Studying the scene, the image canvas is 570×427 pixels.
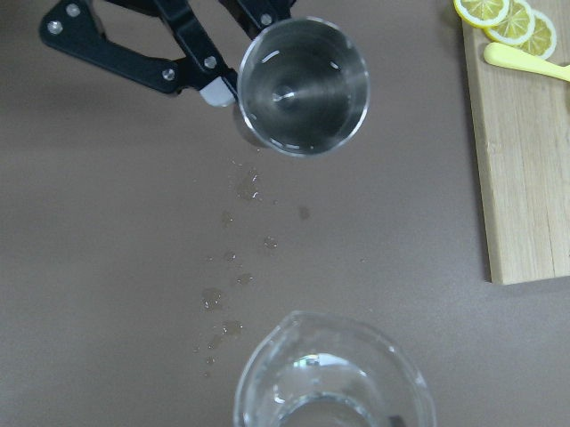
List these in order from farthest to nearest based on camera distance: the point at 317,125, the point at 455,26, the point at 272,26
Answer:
the point at 455,26, the point at 317,125, the point at 272,26

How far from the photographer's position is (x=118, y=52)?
0.549ft

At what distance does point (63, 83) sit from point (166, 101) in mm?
91

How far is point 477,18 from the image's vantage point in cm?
42.2

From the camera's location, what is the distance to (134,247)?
376 mm

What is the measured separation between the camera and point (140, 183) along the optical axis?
380 millimetres

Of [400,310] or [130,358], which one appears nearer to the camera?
[130,358]

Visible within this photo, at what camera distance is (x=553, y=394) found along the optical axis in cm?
44.7

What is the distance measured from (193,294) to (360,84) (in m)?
0.290

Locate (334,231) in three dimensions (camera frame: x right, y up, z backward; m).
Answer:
(0.048, -0.020, -0.411)

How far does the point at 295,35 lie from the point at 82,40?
0.286 ft

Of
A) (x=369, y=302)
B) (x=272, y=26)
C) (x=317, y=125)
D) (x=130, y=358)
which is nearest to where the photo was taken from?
(x=272, y=26)

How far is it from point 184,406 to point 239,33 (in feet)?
1.175

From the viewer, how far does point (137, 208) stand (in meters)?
0.378

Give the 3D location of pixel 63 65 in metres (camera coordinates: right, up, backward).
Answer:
(-0.201, 0.133, -0.372)

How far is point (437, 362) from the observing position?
1.393 feet

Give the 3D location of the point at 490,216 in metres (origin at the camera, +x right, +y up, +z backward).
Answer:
(0.213, -0.005, -0.430)

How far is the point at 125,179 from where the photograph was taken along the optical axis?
14.85 inches

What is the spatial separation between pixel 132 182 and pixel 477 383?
1.326ft

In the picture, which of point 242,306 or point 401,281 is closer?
point 242,306

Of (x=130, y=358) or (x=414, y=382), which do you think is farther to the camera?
(x=414, y=382)

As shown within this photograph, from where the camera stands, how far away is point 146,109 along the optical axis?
1.258ft

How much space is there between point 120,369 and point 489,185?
40.2 cm
